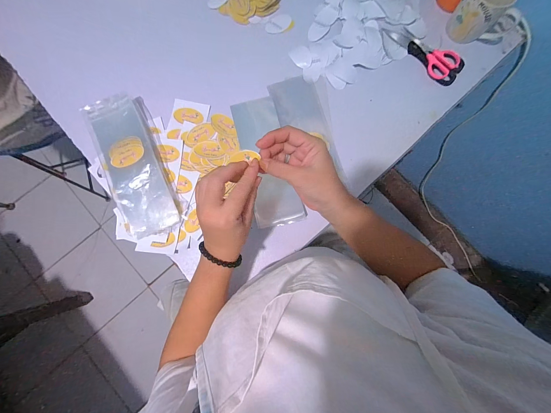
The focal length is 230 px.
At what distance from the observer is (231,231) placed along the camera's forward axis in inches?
11.10

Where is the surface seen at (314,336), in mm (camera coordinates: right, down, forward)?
(40, 132, 237)

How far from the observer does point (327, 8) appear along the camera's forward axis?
0.54 metres

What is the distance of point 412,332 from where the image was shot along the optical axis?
0.691 feet

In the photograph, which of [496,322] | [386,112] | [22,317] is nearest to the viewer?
[496,322]

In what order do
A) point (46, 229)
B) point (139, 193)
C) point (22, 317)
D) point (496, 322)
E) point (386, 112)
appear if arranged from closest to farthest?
1. point (496, 322)
2. point (139, 193)
3. point (386, 112)
4. point (22, 317)
5. point (46, 229)

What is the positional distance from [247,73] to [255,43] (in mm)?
77

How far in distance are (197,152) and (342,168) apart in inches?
11.85

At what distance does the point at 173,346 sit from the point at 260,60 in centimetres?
57.6

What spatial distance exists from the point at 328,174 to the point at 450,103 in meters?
0.44

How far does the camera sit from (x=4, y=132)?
66.1 centimetres

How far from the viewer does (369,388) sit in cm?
18.5

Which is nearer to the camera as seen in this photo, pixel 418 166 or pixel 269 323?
pixel 269 323

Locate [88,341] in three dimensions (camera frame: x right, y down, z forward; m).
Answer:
(-0.935, 0.675, 1.168)

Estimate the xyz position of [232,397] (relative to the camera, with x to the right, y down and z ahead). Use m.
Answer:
(-0.039, 0.172, 0.210)

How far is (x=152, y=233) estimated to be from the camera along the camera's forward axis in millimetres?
441

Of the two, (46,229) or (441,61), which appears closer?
(441,61)

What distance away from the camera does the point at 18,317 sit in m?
0.96

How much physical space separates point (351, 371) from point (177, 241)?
14.62 inches

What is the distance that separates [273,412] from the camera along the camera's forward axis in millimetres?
192

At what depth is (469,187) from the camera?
31.39 inches

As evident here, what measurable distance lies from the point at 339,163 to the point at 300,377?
0.39m

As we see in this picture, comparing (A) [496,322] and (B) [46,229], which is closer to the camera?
(A) [496,322]
